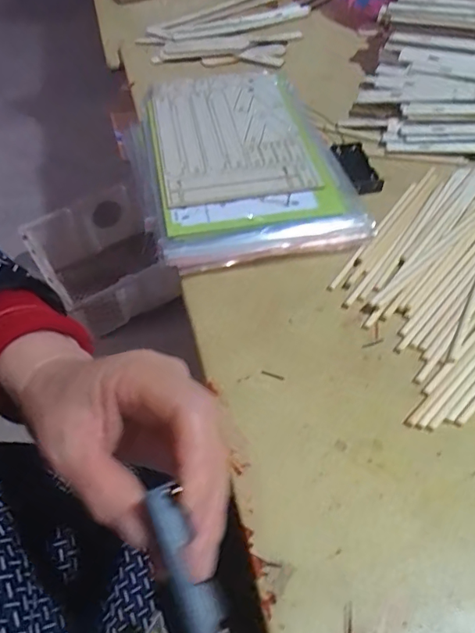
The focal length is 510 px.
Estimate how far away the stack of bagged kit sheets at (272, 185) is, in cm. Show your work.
Endpoints: (162, 257), (375, 222)
Real span ~ 20.2 cm
Span in pixels = sqrt((375 - 162)**2 + (257 - 222)**2) = 216 px
Depth = focal length * real span / span in pixels = 510 * 20.2 / 216 = 47.7 cm
